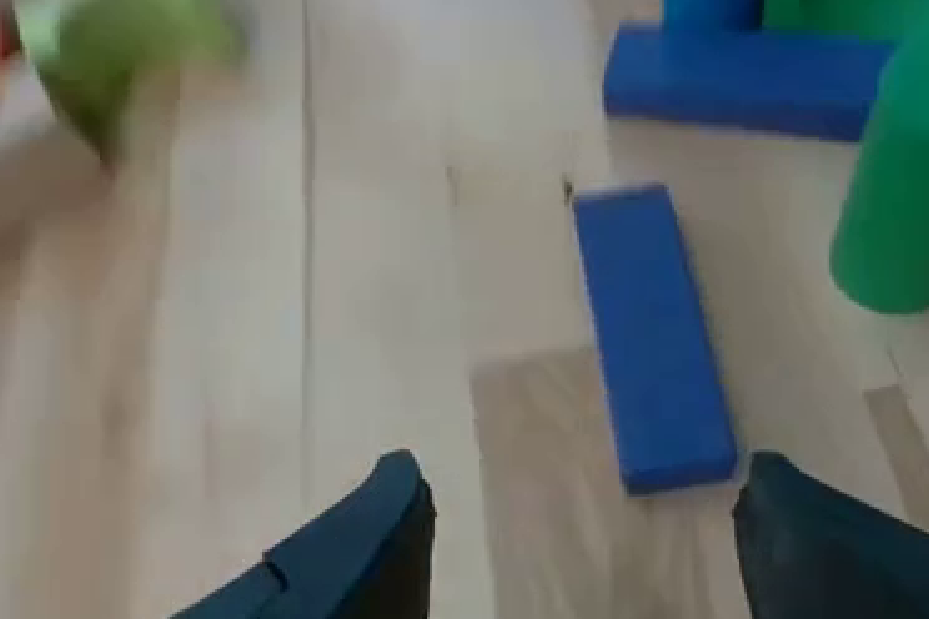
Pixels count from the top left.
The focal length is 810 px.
If this photo were flipped horizontally, which side would the blue flat bar be on, left or right? left
Turned upside down by a half turn, would the image show the blue flat bar in its right half? no
